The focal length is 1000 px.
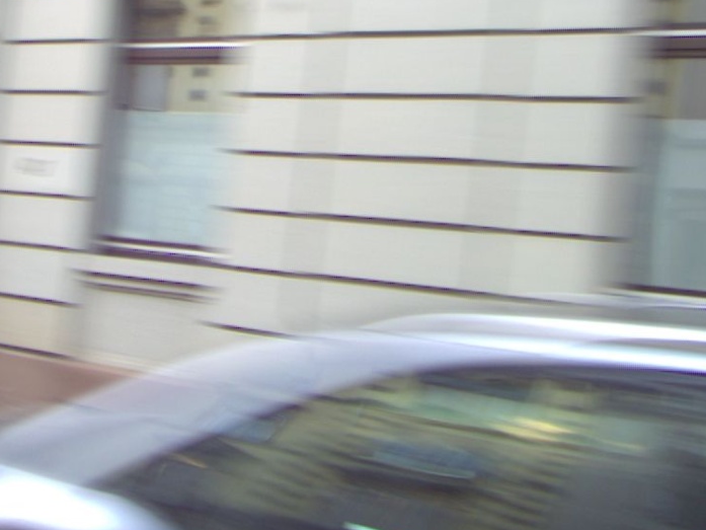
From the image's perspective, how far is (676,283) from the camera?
6.09 m

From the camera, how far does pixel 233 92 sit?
275 inches

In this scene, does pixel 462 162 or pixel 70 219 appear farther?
pixel 70 219

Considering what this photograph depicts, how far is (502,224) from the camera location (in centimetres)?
610

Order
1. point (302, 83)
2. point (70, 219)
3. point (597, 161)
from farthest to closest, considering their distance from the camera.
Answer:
point (70, 219) → point (302, 83) → point (597, 161)

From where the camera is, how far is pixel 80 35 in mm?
7113

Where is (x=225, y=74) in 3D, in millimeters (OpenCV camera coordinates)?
(-963, -1368, 7467)

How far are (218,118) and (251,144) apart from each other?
2.02ft

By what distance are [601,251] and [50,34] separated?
13.4 ft

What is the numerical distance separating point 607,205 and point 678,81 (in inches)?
43.9

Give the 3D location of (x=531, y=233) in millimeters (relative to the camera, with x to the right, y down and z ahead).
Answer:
(962, -167, 6038)

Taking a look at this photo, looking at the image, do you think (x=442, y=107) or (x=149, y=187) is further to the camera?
(x=149, y=187)

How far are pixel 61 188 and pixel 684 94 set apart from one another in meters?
4.07

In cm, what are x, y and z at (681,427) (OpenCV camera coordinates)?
(45, 22, 156)

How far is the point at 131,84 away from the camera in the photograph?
769 centimetres

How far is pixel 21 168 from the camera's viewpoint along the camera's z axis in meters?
7.19

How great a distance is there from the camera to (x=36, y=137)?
282 inches

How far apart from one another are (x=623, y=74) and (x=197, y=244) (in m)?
2.87

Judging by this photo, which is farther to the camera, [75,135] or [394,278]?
[75,135]

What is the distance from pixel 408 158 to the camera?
629cm

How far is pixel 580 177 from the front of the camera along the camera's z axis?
5971mm

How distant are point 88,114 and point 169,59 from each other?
2.28 feet

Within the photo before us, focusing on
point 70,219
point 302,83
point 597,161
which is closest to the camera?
point 597,161
